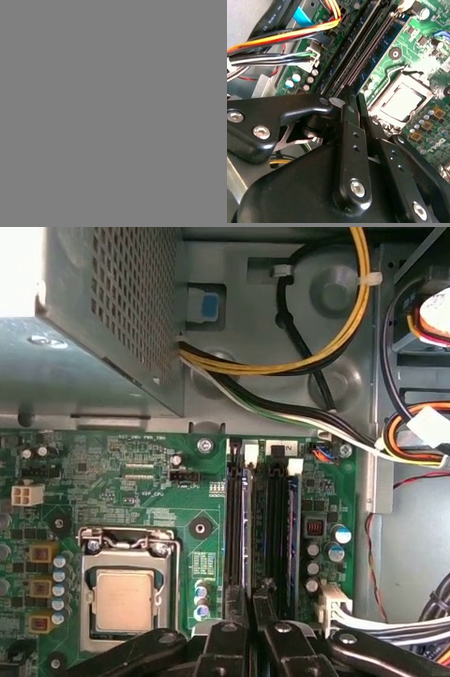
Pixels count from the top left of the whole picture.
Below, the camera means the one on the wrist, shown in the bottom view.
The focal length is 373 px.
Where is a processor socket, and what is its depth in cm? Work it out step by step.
Location: (125, 597)
Opposite edges: (122, 631), (124, 570)
Size in the image = sqrt((124 - 122)**2 + (631 - 570)**2) = 61 px
True size ~ 3.2 cm
Distance = focal length * true size / size in the image = 373 * 3.2 / 61 = 19.6 cm
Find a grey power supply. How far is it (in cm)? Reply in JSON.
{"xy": [68, 311], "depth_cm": 6.2}
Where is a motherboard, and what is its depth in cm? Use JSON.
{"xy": [115, 480], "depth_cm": 19.5}
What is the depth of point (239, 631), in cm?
10.0
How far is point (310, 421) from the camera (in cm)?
18.9
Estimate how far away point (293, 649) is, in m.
0.088
